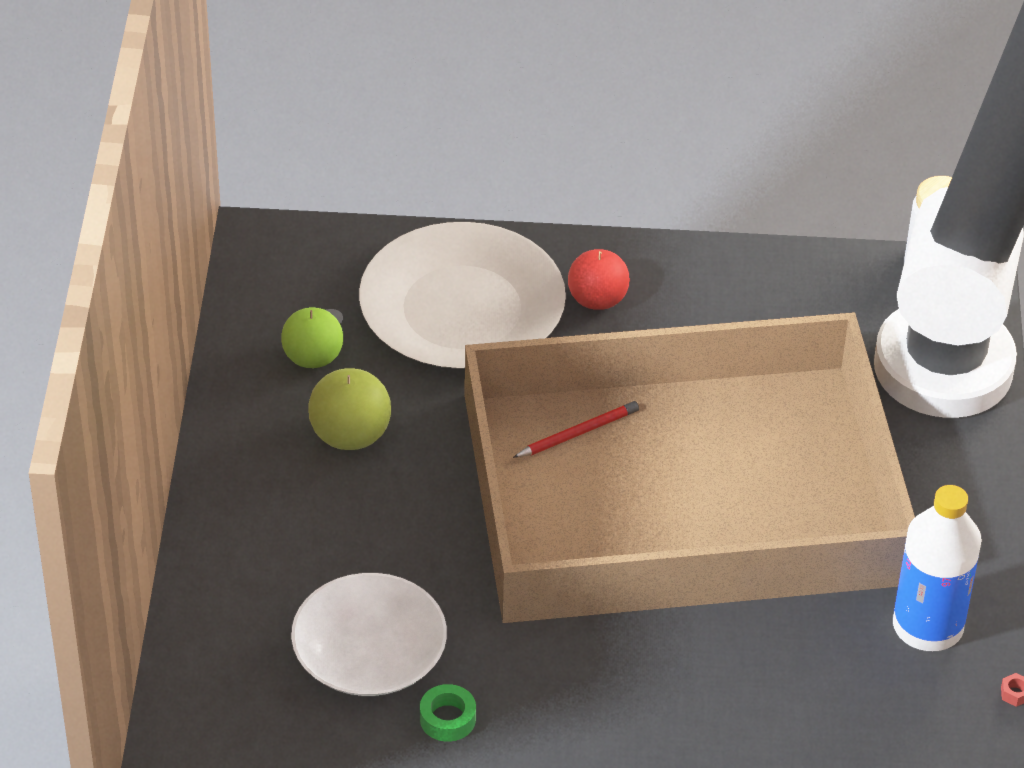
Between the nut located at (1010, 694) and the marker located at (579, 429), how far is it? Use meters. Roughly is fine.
0.5

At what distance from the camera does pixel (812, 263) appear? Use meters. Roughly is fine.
3.3

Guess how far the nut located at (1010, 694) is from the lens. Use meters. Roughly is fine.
2.9

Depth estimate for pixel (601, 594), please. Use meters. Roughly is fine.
3.0

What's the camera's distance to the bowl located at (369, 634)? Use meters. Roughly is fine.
3.0

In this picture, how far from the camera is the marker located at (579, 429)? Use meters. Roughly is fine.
3.1

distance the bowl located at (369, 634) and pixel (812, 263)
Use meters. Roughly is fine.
0.7

